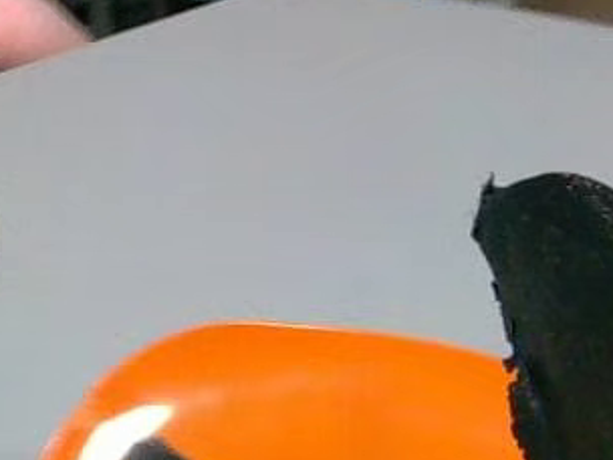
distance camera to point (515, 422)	3.9 in
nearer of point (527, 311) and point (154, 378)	Point (527, 311)
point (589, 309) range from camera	3.2 in
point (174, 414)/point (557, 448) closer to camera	Point (557, 448)
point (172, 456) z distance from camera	11.3 in
